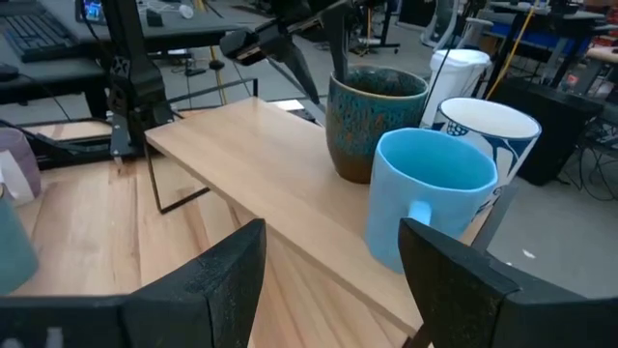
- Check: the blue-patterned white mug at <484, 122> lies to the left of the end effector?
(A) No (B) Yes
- (A) No
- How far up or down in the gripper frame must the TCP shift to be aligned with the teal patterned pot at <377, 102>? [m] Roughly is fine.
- Up: 0.02 m.
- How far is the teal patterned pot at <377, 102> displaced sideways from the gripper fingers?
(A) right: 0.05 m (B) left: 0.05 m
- (A) right: 0.05 m
